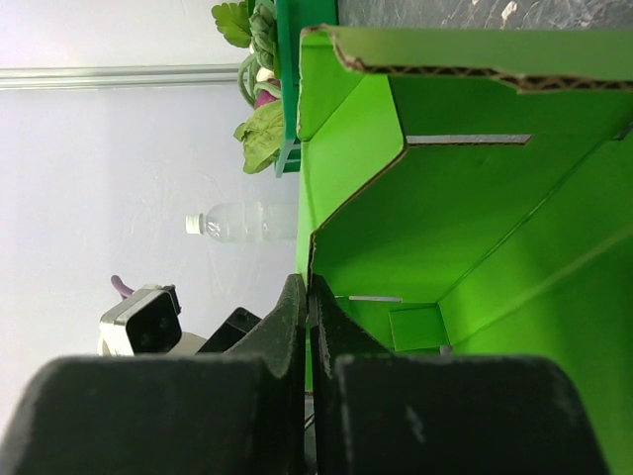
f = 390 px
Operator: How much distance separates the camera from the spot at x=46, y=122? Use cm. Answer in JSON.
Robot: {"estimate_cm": 76.3}
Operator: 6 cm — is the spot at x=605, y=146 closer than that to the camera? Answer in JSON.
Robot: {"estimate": false}
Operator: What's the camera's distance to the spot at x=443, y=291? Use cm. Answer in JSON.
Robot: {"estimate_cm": 19.5}
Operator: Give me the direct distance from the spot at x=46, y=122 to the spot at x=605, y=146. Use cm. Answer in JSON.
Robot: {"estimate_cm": 92.4}
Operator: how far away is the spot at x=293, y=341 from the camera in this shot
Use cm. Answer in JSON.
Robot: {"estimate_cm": 8.6}
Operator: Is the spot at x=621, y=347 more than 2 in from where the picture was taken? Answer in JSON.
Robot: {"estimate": true}
